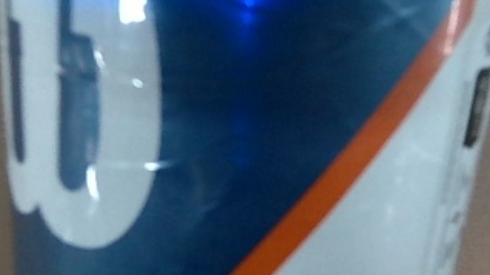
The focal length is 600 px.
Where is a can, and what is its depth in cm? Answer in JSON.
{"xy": [243, 157], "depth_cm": 7.4}
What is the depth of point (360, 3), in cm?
7.3
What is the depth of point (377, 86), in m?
0.076
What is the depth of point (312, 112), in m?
0.075
